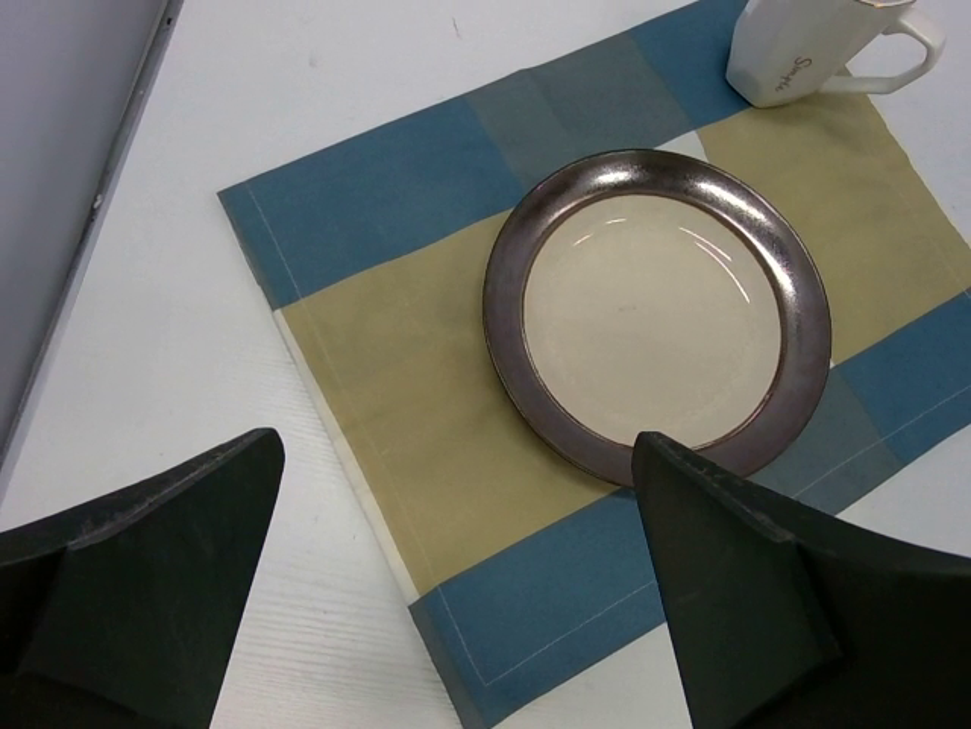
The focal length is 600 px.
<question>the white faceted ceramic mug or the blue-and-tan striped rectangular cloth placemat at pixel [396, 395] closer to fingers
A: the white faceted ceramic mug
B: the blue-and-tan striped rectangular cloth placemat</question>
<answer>B</answer>
